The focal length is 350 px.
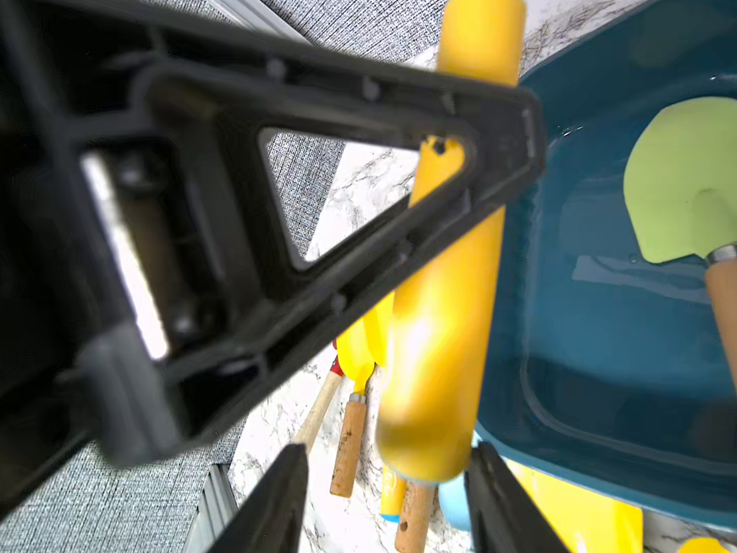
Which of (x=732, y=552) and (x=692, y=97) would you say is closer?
(x=732, y=552)

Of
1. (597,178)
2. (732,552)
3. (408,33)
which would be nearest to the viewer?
(732,552)

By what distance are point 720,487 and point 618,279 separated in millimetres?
110

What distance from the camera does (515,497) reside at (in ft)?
0.237

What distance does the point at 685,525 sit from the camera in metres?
0.165

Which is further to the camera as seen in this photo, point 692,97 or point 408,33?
point 408,33

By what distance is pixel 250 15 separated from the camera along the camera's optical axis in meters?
0.610

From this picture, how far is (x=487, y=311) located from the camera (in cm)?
8.4

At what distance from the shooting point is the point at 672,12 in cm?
18.8

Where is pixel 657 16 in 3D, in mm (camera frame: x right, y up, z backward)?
(172, 143, -193)

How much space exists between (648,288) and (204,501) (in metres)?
0.750

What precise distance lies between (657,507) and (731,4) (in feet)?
0.772

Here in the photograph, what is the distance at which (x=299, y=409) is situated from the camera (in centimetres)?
49.5

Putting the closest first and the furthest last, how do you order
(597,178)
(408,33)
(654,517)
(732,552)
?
(732,552)
(654,517)
(597,178)
(408,33)

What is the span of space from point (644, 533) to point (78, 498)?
75.0 cm

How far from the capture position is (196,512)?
668 millimetres

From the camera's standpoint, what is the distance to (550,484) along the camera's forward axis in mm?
216

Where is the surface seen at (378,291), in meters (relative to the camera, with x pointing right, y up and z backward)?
(0.002, -0.003, -0.065)

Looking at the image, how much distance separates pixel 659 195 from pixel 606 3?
19.6 centimetres

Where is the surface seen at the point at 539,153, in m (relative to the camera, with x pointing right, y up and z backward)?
(0.034, 0.023, -0.067)

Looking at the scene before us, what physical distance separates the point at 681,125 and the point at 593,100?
2.35 inches

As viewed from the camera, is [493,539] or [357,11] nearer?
[493,539]

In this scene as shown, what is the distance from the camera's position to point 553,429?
221mm
